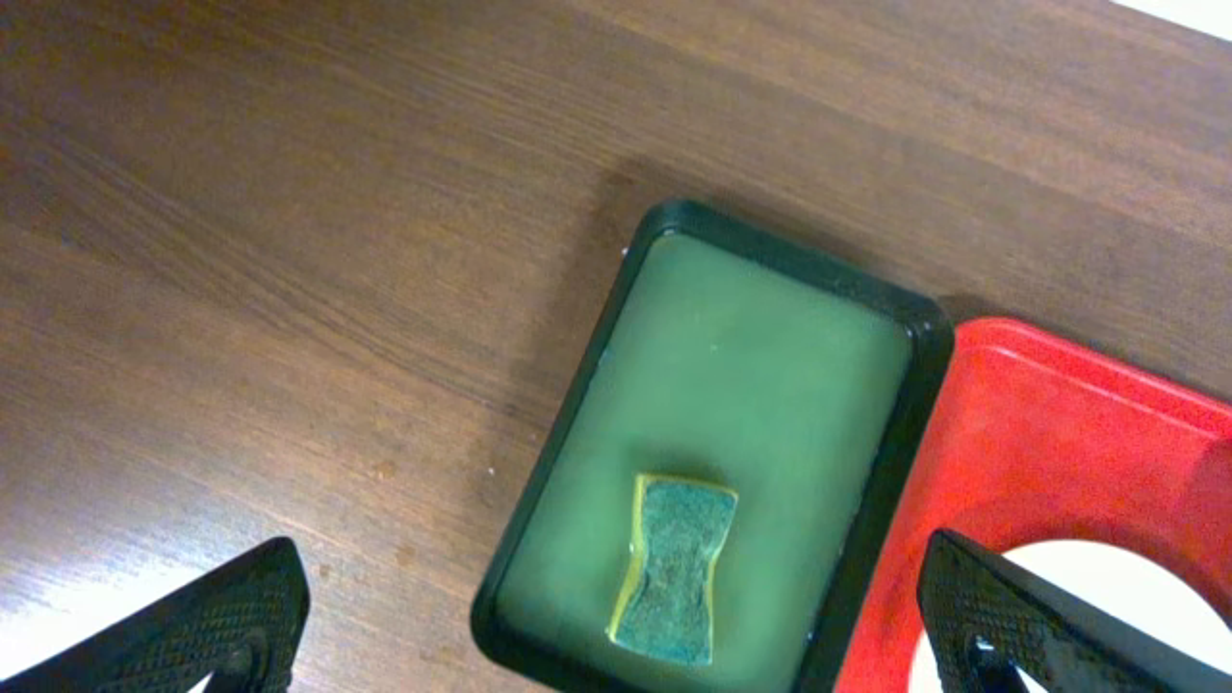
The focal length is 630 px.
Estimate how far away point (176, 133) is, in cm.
40.7
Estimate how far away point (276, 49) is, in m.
0.42
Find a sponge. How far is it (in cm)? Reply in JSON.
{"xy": [661, 626], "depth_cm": 32.9}
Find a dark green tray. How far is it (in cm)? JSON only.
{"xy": [678, 218], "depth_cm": 38.0}
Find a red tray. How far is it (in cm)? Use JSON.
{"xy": [1075, 451], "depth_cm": 37.4}
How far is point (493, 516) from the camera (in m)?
0.37
